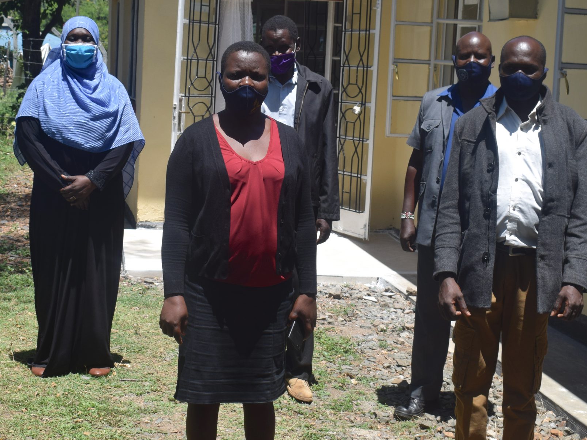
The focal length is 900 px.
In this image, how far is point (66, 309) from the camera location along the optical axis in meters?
5.18

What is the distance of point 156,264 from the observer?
319 inches

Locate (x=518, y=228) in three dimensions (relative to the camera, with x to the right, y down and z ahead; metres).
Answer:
(0.90, 0.03, 3.68)

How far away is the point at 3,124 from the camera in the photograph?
18.3m

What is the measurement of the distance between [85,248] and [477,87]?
7.78 feet

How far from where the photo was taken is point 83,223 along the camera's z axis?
16.9 ft

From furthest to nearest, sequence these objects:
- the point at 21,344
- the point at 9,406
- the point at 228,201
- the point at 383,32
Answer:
the point at 383,32, the point at 21,344, the point at 9,406, the point at 228,201

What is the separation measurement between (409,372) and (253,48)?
3.00 meters

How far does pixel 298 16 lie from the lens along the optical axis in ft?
36.5

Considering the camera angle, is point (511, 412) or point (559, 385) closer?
point (511, 412)

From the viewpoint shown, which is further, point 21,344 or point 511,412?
point 21,344

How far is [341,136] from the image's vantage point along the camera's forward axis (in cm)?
1004

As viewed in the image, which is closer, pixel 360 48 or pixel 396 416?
pixel 396 416

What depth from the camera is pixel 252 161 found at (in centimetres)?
330

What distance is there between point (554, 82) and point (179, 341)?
3926mm

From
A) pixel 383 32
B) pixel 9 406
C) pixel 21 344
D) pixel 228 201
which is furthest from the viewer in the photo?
pixel 383 32

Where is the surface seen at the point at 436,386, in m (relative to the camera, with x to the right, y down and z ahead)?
(0.78, 0.91, 4.98)

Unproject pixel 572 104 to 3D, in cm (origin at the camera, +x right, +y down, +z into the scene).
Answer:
(206, -85, 673)

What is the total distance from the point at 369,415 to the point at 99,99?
2322 mm

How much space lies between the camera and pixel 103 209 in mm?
5197

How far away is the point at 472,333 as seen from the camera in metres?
3.73

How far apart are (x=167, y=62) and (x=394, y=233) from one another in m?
3.08

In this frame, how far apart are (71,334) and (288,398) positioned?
131cm
